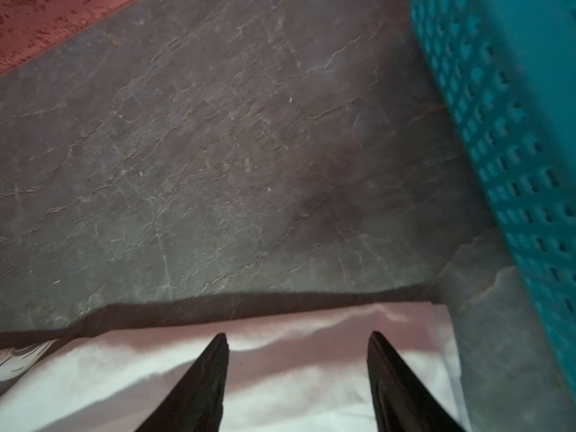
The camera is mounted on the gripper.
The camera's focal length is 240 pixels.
Point (12, 286) appears at a camera distance of 222 mm.
Point (75, 207) appears at a camera distance of 213 mm.
Point (63, 194) appears at a camera distance of 218 mm.
